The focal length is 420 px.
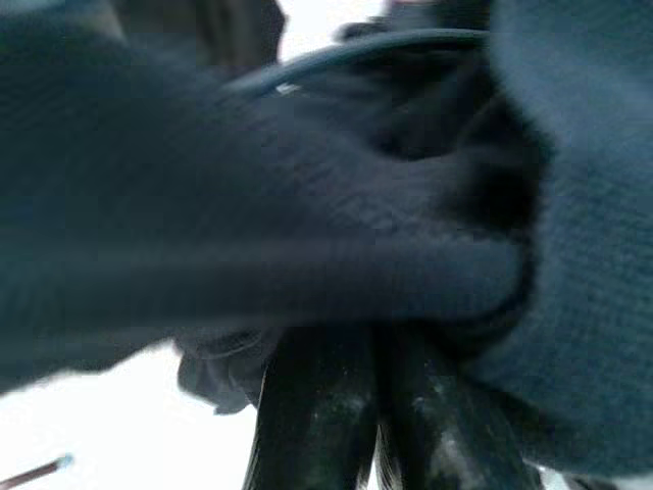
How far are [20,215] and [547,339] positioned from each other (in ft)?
0.260

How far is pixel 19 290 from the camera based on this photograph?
60 millimetres

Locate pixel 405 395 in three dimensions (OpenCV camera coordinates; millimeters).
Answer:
(10, 21, 58)

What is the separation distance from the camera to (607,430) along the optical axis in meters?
0.061

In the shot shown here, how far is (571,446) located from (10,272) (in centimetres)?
9.0

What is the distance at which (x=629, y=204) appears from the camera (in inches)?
2.24

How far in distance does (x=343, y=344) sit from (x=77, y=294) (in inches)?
1.63

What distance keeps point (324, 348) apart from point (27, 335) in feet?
0.150

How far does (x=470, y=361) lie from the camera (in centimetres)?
6.1

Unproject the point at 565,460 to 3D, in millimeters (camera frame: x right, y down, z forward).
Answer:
(38, 35, 67)

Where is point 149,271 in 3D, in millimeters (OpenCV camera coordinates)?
(-29, 4, 66)

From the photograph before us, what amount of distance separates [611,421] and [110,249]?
3.14 inches

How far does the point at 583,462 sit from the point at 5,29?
11.7 centimetres

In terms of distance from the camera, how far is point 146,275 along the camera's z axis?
0.066 m

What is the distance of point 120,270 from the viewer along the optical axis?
65mm

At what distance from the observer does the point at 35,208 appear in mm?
62

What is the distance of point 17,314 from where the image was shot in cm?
6.1

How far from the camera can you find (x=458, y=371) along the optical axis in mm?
60
